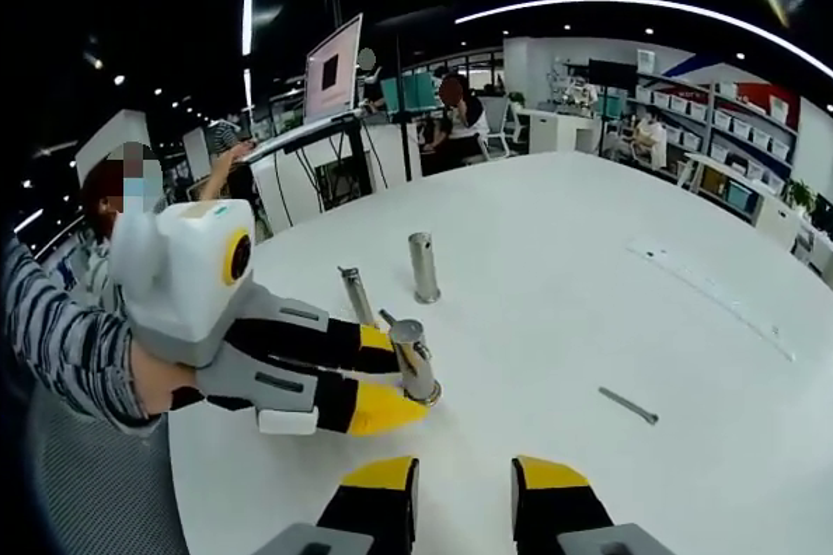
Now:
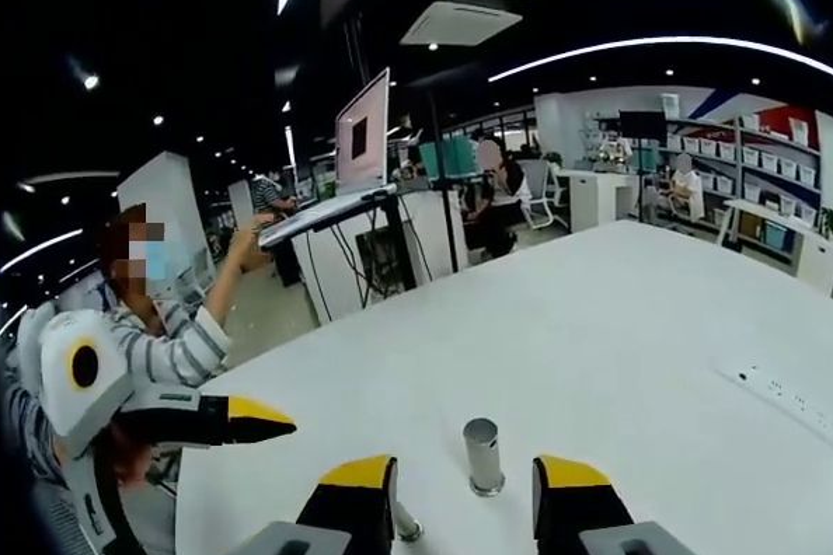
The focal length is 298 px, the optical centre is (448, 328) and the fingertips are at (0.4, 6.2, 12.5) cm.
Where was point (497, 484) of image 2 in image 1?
[433, 294]
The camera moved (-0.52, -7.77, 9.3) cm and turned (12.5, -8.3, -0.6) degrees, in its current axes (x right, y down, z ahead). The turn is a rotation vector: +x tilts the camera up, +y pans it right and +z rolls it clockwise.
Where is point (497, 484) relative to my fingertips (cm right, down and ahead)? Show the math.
Same point in image 1: (433, 294)
Lens distortion: too large to triangulate
Depth ~ 17.8 cm
Right of the camera ~ 3.2 cm
Down from the camera ~ 10.4 cm
Offset = (right, down, depth) - fingertips = (3.2, 10.4, 17.8) - (0.4, 6.2, 12.5) = (2.8, 4.2, 5.3) cm
Between the fingers? no
